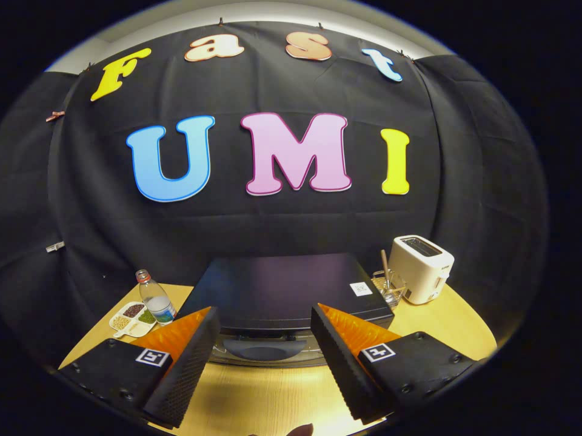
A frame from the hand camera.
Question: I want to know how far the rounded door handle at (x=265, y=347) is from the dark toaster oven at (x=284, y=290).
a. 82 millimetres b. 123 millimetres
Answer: b

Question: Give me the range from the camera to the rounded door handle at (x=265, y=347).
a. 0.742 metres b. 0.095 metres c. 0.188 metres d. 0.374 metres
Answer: c

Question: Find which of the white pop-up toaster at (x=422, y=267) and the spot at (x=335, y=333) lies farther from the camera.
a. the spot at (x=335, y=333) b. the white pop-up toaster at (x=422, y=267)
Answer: b

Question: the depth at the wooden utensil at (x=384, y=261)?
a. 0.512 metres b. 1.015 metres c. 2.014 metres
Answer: a

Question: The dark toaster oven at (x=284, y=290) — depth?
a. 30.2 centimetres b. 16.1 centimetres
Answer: a

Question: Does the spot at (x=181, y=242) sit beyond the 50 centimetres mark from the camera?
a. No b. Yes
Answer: b

